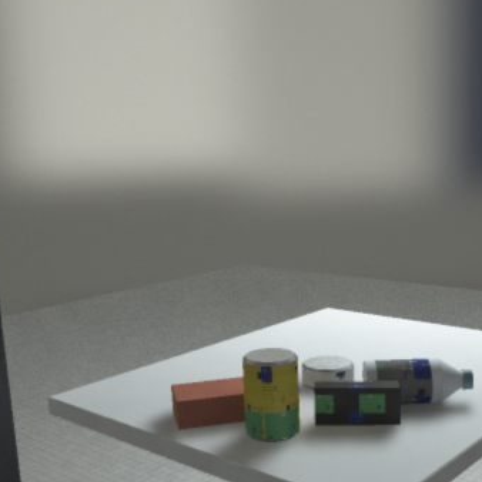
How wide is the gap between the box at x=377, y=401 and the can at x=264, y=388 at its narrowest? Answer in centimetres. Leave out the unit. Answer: 2.4
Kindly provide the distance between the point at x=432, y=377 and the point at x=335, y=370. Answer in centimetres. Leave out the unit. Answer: 16.3
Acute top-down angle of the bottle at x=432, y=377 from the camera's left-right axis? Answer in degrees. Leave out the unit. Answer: 3
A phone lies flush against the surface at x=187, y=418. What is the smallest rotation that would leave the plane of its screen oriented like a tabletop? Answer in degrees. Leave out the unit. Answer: 90
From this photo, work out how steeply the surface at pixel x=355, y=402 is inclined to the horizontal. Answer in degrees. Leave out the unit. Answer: 90
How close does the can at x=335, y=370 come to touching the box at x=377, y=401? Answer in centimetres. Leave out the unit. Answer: 11.0
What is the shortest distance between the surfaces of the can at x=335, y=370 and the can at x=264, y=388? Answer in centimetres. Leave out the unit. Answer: 13.8
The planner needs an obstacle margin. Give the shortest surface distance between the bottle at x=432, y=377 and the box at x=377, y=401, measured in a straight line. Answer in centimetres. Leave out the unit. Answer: 2.2
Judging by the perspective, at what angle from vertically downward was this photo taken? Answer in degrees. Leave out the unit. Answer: 83
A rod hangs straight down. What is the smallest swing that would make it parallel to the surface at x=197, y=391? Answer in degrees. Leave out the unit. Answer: 89
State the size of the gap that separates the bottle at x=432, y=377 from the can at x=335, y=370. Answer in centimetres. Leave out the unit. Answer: 4.2
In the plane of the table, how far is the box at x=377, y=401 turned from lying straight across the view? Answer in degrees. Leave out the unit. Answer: 8
